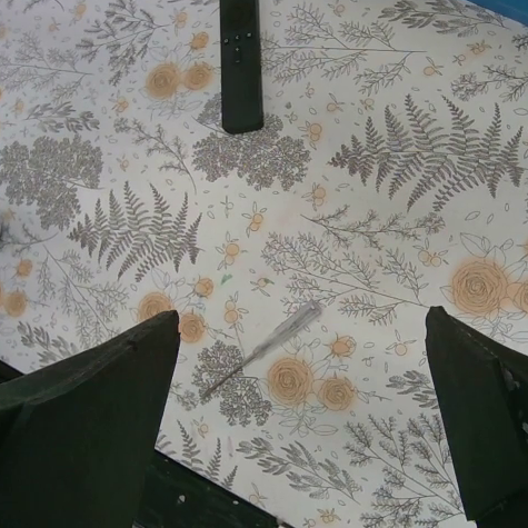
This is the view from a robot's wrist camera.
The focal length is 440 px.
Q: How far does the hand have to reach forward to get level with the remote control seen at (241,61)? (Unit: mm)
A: Approximately 328 mm.
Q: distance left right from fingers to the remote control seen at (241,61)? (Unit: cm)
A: 6.1 cm to the left.
